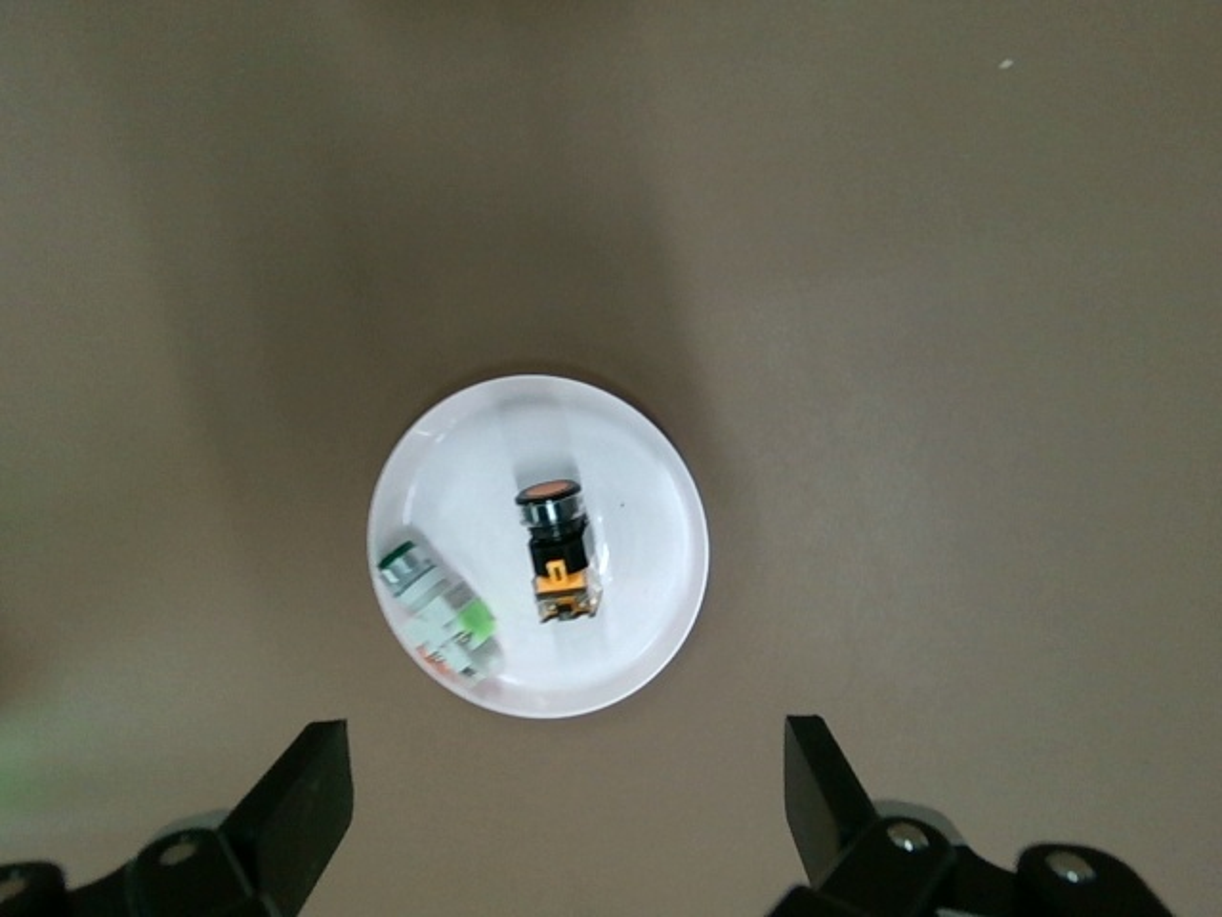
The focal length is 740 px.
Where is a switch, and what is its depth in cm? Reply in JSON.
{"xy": [554, 545], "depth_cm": 37.2}
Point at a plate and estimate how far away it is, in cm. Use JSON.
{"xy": [650, 488], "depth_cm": 39.4}
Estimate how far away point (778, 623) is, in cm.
39.5
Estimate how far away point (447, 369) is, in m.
0.406
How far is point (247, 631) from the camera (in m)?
0.436
